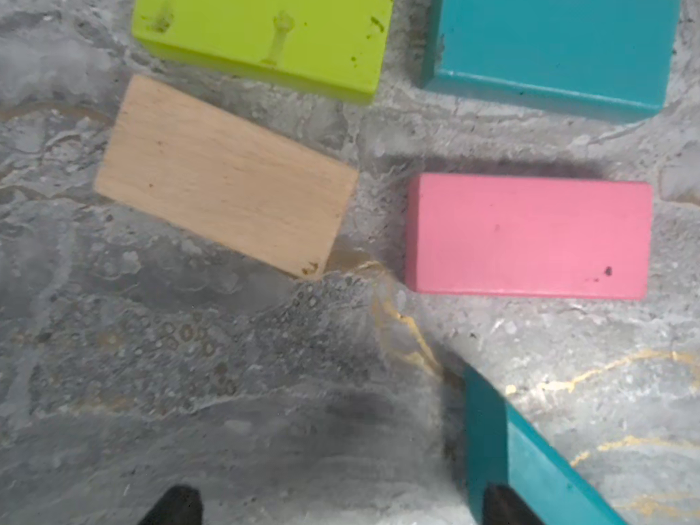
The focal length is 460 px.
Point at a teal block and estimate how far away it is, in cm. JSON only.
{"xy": [541, 37], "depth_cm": 11.3}
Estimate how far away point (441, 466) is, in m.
0.13
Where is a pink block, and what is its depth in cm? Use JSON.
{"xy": [500, 233], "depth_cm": 11.5}
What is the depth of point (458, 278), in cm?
11.5
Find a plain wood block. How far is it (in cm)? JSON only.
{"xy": [205, 171], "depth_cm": 11.2}
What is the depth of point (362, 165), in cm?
12.8
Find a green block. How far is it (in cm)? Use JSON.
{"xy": [264, 7], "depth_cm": 11.0}
